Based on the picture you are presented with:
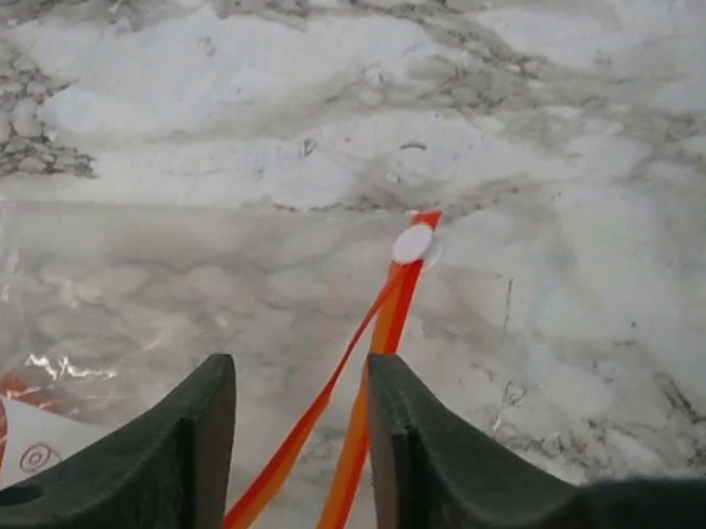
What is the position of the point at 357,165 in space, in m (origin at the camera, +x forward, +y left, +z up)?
(0.288, -0.002, 0.043)

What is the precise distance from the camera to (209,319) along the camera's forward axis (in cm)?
27.7

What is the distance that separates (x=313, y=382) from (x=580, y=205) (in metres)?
0.13

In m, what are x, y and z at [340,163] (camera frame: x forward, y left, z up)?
(0.290, 0.006, 0.044)

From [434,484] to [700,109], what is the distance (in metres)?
0.25

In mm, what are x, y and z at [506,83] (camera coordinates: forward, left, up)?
(289, -66, 78)

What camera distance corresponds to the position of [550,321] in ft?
0.83

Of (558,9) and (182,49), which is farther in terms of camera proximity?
(182,49)

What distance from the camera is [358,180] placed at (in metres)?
0.29

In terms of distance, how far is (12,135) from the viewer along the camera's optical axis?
325 millimetres

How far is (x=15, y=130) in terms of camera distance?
1.071 ft

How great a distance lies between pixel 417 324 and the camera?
0.26 m

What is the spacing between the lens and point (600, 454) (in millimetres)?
236

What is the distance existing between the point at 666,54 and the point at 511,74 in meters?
0.06

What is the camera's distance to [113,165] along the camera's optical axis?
0.31 m

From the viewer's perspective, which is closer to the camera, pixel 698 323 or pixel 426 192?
pixel 698 323

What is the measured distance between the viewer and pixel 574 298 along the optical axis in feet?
0.84

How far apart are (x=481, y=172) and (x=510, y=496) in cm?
22.0

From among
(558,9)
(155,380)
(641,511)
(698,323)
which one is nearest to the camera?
(641,511)

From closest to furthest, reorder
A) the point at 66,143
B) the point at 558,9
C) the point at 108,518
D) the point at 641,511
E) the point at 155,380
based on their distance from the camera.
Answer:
the point at 641,511 → the point at 108,518 → the point at 155,380 → the point at 558,9 → the point at 66,143

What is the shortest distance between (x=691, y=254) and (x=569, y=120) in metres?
0.07

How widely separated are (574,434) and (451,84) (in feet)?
0.51

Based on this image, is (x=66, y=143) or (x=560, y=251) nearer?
(x=560, y=251)
